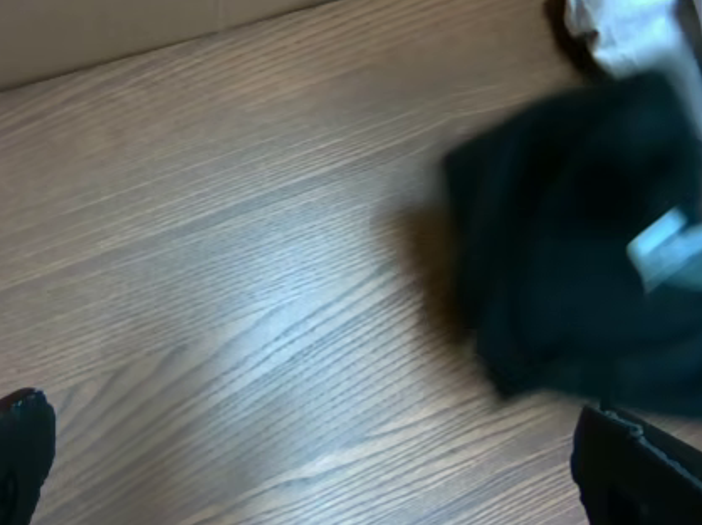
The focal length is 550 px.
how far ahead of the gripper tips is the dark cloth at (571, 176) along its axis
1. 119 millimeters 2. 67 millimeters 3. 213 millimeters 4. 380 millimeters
3. 213 millimeters
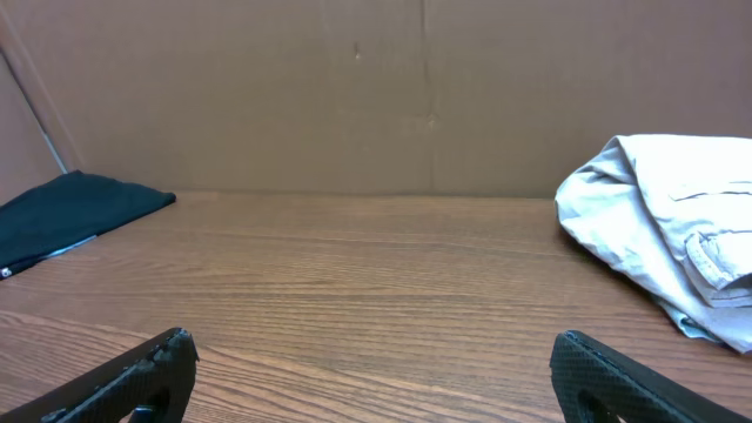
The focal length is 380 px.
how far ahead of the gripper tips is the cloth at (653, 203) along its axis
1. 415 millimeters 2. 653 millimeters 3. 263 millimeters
3. 263 millimeters
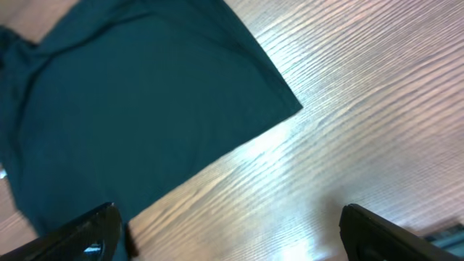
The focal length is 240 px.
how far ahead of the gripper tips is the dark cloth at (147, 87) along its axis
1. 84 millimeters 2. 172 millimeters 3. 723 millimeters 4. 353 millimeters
4. 353 millimeters
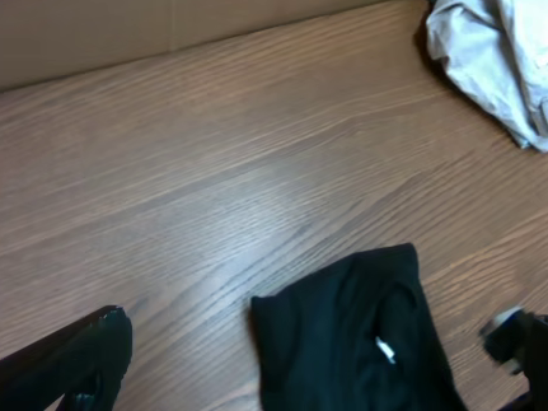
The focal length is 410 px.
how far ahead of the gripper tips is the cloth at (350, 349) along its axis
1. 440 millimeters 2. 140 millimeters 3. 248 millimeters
3. 248 millimeters
